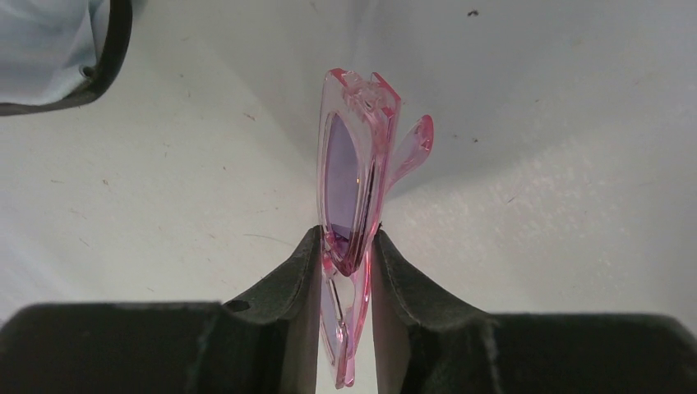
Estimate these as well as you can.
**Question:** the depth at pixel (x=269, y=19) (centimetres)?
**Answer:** 13.4 centimetres or so.

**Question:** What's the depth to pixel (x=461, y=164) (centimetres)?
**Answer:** About 13.9 centimetres.

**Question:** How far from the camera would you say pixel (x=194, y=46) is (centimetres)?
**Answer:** I'd say 15.3 centimetres.

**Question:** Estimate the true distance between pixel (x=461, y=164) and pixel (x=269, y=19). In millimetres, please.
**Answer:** Roughly 93 millimetres in a straight line.

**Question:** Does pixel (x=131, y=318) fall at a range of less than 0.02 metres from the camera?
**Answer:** No

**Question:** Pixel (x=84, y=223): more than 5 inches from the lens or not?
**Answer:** Yes

